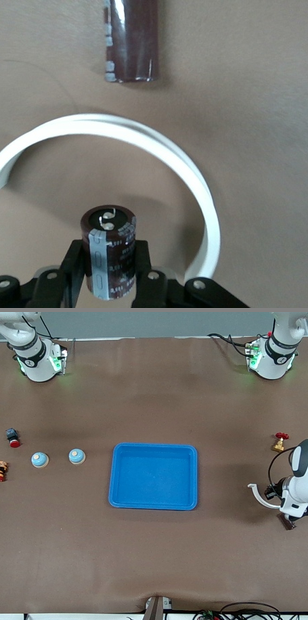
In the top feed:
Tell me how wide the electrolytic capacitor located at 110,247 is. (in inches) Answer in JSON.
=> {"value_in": 1.0}
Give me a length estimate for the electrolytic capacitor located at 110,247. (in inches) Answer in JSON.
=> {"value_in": 2.0}
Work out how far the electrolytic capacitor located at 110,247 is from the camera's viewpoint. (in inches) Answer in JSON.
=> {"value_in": 5.1}
